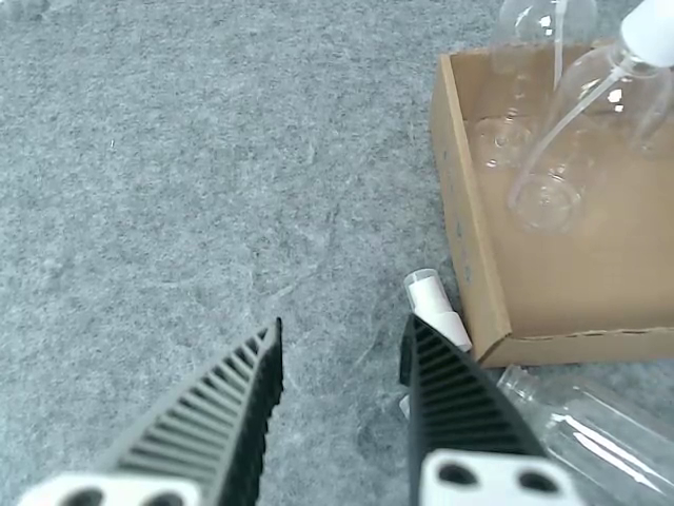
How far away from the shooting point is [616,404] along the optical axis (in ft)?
0.701

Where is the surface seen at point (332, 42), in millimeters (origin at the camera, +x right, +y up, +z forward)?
(-3, 149, 334)

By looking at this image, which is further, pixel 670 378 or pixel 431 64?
pixel 431 64

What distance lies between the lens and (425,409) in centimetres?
9.5

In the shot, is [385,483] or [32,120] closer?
[385,483]

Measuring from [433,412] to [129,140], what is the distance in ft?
0.909

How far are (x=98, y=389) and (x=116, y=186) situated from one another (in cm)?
12.1

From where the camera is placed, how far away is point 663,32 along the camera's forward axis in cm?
15.1

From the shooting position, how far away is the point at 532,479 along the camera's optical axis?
0.075m

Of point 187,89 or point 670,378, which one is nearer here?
point 670,378

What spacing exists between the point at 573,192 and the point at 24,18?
1.351 ft

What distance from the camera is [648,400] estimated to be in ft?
0.706

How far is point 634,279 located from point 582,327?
0.129ft

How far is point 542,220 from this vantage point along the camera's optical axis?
25.9cm

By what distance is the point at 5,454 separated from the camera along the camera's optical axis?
0.220 m

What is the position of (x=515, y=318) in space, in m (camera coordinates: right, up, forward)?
(0.089, -0.031, 0.236)

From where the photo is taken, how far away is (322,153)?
290 millimetres

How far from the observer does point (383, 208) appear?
0.269m

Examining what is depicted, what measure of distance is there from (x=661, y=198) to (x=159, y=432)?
0.922ft

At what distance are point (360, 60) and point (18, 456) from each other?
11.73 inches

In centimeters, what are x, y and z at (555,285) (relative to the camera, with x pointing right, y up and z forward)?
(11.2, -1.5, 24.3)
